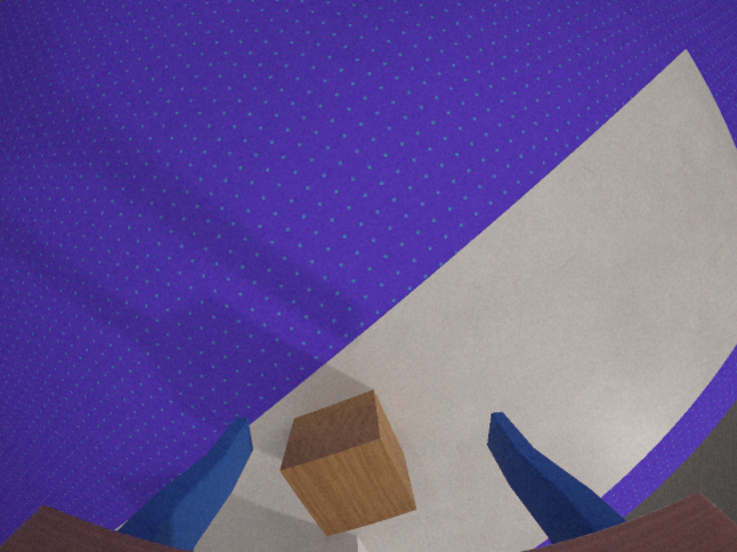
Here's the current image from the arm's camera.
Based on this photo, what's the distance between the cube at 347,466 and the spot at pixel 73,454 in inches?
about 8.4 inches
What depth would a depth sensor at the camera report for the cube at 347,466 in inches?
about 5.3 inches
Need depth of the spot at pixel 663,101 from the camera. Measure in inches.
about 6.4 inches
